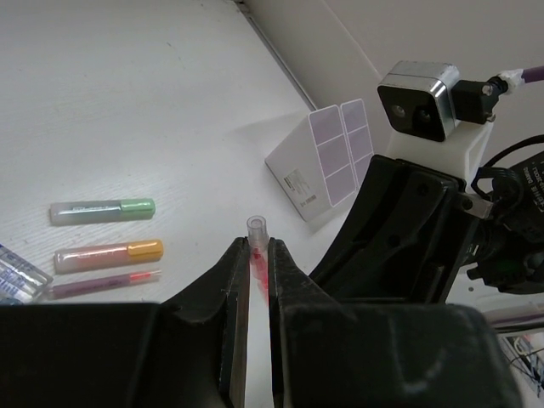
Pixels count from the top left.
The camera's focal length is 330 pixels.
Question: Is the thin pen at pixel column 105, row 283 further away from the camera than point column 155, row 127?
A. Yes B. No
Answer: B

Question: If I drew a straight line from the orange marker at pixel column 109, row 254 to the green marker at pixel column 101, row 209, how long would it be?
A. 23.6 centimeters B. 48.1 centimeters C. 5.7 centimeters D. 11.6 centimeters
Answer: C

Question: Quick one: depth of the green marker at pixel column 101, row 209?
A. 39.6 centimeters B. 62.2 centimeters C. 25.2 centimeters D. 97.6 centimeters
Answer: A

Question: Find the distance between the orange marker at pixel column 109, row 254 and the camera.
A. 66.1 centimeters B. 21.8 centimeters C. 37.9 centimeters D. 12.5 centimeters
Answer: C

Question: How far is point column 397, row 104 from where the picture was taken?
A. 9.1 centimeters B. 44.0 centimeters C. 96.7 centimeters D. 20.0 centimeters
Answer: D

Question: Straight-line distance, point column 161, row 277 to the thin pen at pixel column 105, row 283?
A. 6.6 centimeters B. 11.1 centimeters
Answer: A

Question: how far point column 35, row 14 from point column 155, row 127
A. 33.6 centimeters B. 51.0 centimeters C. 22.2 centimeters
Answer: C

